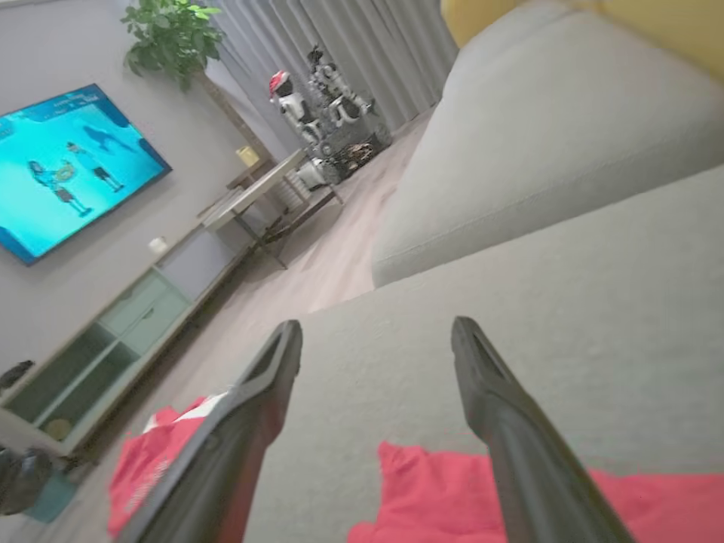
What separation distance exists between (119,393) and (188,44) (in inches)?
106.74

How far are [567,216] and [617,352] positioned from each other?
329mm

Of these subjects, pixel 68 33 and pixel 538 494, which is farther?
pixel 68 33

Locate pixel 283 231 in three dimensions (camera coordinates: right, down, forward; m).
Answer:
(-0.553, -0.275, 2.666)

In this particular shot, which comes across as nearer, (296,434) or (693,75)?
(296,434)

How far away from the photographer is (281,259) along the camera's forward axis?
249.2 centimetres

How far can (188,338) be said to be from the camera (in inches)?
96.80

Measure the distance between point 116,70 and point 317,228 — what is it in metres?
1.958

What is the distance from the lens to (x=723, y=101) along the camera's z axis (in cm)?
42.2

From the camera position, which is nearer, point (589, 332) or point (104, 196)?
point (589, 332)

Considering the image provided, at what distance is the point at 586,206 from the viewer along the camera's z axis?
47.0 centimetres

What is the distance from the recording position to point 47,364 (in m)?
1.788

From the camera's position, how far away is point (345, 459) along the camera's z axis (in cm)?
26.7

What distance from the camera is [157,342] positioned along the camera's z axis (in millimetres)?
2146

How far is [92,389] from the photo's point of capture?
1903 mm

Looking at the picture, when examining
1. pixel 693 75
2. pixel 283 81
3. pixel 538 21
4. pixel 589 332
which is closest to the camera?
pixel 589 332

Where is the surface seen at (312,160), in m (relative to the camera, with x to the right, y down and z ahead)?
(-0.452, -1.016, 3.523)

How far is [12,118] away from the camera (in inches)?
85.62

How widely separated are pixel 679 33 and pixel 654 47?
43 mm

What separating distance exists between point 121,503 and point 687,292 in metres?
0.544

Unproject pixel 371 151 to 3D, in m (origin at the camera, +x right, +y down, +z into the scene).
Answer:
(0.083, -1.037, 3.314)

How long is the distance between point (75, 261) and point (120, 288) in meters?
0.298

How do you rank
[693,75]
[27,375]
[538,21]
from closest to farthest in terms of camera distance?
[693,75] < [538,21] < [27,375]
